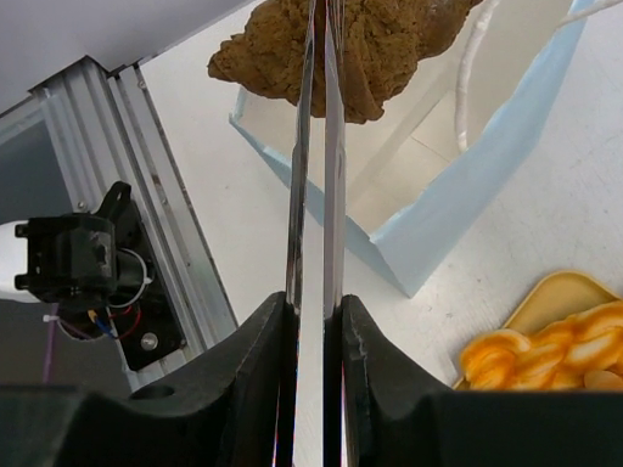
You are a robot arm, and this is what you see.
**Which object lies further away from the lens, the spot at pixel (366, 397) or the spot at pixel (198, 191)?**
the spot at pixel (198, 191)

**is the spot at pixel (250, 382) further away than 200mm from cam**
no

**ok so the spot at pixel (419, 395) and the spot at pixel (253, 169), which one is further away from the camera in this shot**
the spot at pixel (253, 169)

**Find the depth of the spot at pixel (611, 49).**
approximately 483mm

**Compute the depth of the spot at pixel (313, 262) in camera coordinates.**
approximately 505mm

